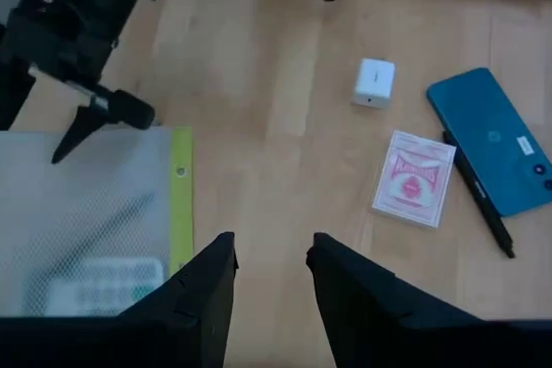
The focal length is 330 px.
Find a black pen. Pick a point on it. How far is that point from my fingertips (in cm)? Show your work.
Where the fingertips would meet: pixel (273, 241), depth ~ 10.9 cm
Black pen: pixel (484, 203), depth ~ 34.2 cm
Ahead = object depth - fingertip depth = 34.2 - 10.9 = 23.3 cm
Right of the fingertips ~ 24.1 cm
Down from the fingertips ~ 0.1 cm
Distance = sqrt(ahead**2 + right**2 + down**2) = sqrt(23.3**2 + 24.1**2 + 0.1**2) = 33.5 cm
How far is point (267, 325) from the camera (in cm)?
34.3
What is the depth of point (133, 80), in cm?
43.4
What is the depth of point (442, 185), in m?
0.34
